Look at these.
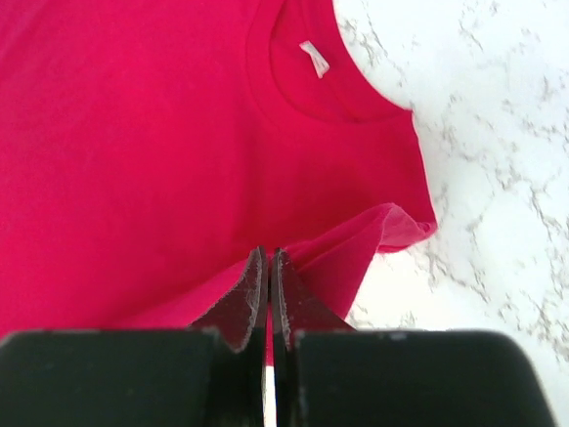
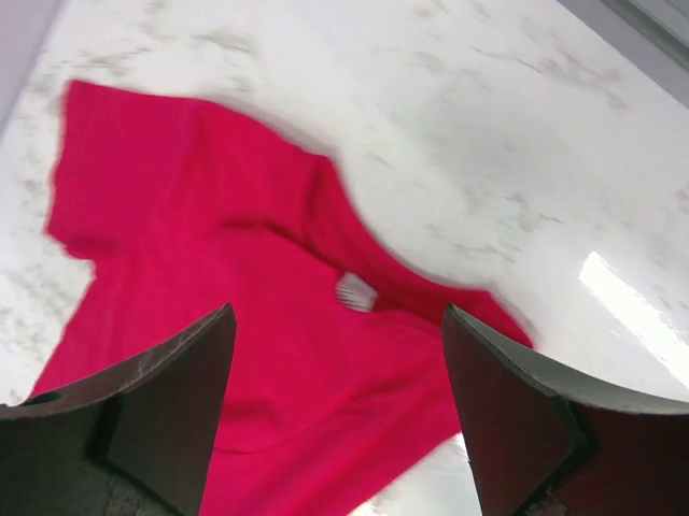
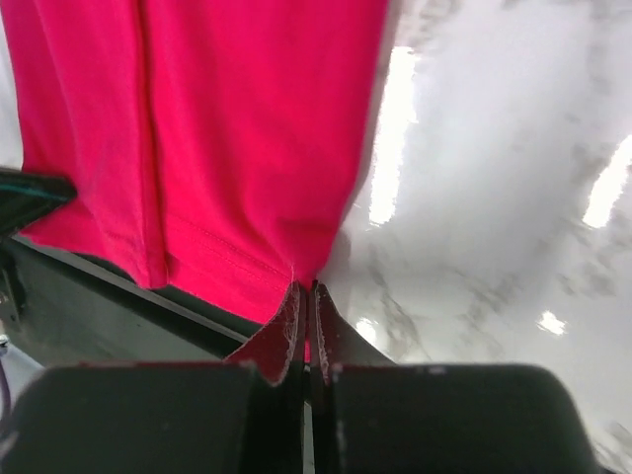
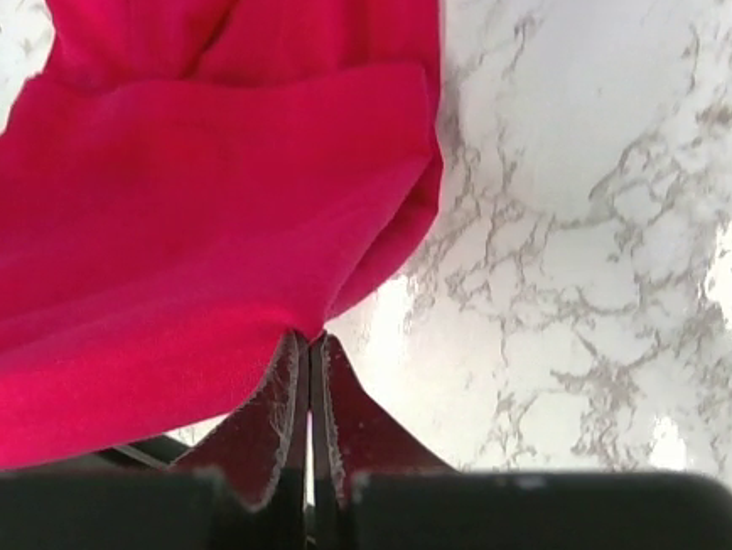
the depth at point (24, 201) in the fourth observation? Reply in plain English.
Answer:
Point (24, 201) in the fourth observation is at a depth of 30 centimetres.
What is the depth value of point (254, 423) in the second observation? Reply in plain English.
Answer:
From where the picture was taken, point (254, 423) in the second observation is about 34 centimetres away.
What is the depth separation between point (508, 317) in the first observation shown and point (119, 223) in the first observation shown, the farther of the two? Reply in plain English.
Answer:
From the viewpoint, point (119, 223) in the first observation shown is farther than point (508, 317) in the first observation shown by approximately 4 centimetres.
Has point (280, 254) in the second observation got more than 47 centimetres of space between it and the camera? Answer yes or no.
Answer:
no
